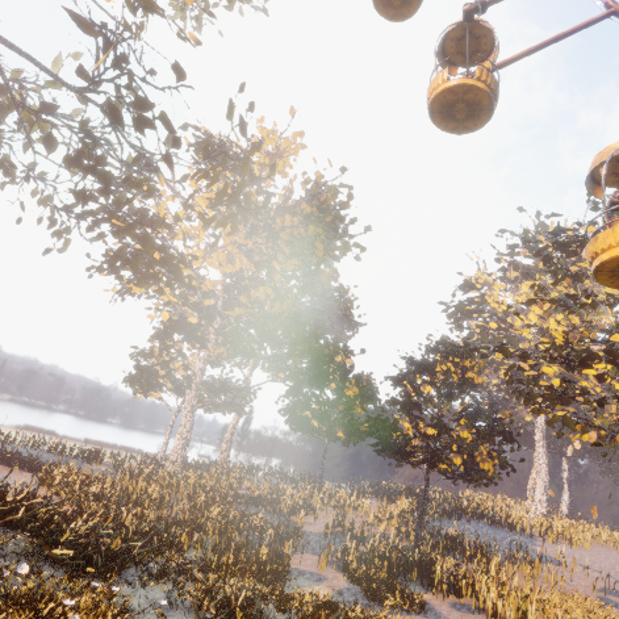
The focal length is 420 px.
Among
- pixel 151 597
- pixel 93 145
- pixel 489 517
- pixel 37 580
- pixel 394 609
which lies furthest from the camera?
pixel 489 517

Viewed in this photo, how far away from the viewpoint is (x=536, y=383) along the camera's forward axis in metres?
19.7

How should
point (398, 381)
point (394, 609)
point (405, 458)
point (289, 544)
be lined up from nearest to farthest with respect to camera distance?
point (394, 609) → point (289, 544) → point (405, 458) → point (398, 381)

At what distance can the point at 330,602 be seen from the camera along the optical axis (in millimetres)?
14745

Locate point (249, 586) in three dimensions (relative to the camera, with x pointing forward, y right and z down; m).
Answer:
(15.09, -1.95, 9.33)

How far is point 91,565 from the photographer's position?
45.4 ft

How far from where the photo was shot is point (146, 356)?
36203 mm

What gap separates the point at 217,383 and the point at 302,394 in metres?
11.4

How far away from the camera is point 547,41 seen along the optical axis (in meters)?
11.0

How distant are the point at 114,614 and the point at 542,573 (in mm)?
23234

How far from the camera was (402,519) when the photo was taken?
27935mm

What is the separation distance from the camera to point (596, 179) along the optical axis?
27.8ft

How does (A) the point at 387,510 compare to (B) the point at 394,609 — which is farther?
(A) the point at 387,510

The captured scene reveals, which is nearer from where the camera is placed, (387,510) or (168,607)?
(168,607)

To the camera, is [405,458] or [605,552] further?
[605,552]

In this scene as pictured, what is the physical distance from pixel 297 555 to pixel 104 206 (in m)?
21.9

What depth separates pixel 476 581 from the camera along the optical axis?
19.1 metres

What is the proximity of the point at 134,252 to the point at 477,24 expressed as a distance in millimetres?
30169

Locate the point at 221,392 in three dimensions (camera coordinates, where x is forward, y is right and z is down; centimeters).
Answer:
(3587, -705, 669)

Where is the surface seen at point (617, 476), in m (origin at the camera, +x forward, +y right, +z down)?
(57.56, 43.62, 23.47)

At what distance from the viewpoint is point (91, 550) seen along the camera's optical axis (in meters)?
13.7

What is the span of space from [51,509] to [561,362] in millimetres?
19694

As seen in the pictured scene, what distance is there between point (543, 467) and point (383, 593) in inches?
1624
